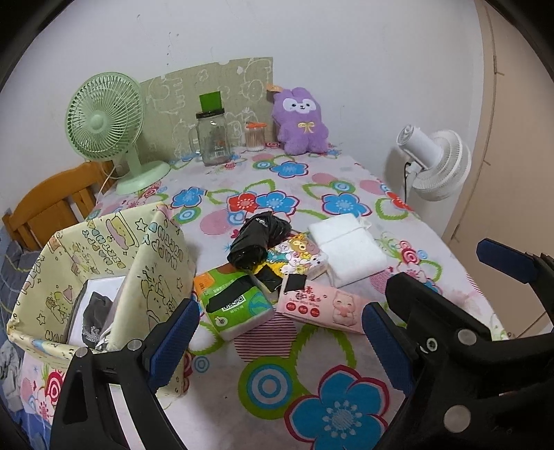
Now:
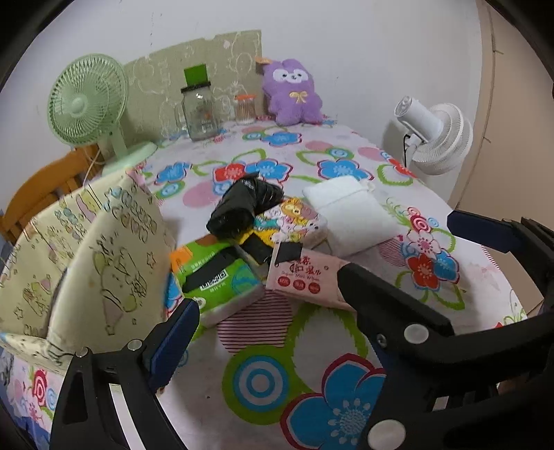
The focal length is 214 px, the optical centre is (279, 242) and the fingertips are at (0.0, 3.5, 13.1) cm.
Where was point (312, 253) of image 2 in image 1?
[314, 284]
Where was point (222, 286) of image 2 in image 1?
[241, 309]
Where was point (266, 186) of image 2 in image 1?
[277, 222]
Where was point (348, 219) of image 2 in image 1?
[345, 254]
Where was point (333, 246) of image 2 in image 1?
[332, 278]
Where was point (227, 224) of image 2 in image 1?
[245, 257]
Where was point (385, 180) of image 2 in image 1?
[382, 215]
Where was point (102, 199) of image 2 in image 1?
[133, 226]
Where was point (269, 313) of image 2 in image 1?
[277, 331]
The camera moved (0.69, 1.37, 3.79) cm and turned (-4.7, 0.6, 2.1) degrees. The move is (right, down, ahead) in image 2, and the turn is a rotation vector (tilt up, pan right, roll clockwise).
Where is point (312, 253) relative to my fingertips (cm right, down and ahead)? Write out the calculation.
Same point in image 1: (314, 284)
Lens distortion: small
With the camera's turn undone = (314, 284) rotated by (4.7, -0.6, -2.1) degrees = (312, 265)
Shift in y = 265 - 253 = 12 px
Pixels from centre = 265 - 242 = 23 px
Depth = (focal length * move down - pixels from centre * move ahead) / shift = (214 * 1.37 - 23 * 3.79) / 12 = (293.18 - 87.17) / 12 = 206.01 / 12 = 17.2 cm
Right of the camera = (x - centre x) * depth / focal length = (312 - 279) * 17.2 / 214 = 2.7 cm
Down from the camera = (y - centre y) * depth / focal length = (253 - 242) * 17.2 / 214 = 0.9 cm
From the fingertips = (right, down, depth) - fingertips = (2.7, 0.9, 17.2) - (0.0, 3.5, 13.1) = (2.7, -2.6, 4.1) cm
If I closed now, would that point be between the fingertips? no
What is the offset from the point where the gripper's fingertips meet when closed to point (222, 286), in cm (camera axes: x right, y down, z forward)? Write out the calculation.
Same point in image 1: (241, 309)
Lens distortion: small
With the camera's turn undone = (241, 309) rotated by (4.7, -0.6, -2.1) degrees = (242, 292)
Shift in x = 242 - 222 = 20 px
Pixels from centre = 242 - 279 = -37 px
Depth = (focal length * move right - pixels from centre * move ahead) / shift = (214 * 0.69 - (-37) * 3.79) / 20 = (147.66 - (-140.23)) / 20 = 287.89 / 20 = 14.4 cm
Right of the camera ~ -4.0 cm
Down from the camera ~ 3.1 cm
From the fingertips = (right, down, depth) - fingertips = (-4.0, 3.1, 14.4) - (0.0, 3.5, 13.1) = (-4.0, -0.4, 1.3) cm
If I closed now, would that point be between the fingertips? maybe
